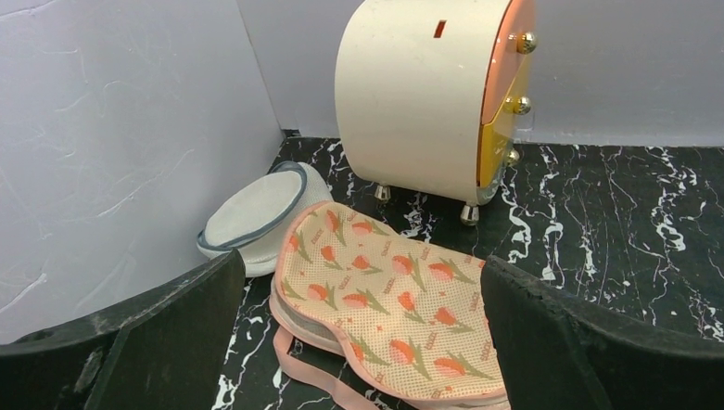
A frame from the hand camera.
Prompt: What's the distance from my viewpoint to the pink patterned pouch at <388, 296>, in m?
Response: roughly 0.419 m

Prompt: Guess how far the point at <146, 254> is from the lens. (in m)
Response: roughly 0.481 m

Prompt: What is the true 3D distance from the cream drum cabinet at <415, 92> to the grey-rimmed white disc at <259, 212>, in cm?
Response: roughly 25.7 cm

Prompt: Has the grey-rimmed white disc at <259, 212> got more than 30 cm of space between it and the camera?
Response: yes

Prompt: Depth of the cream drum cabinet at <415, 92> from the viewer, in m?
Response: roughly 0.400 m

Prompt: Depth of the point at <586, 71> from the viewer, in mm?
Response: roughly 562 mm

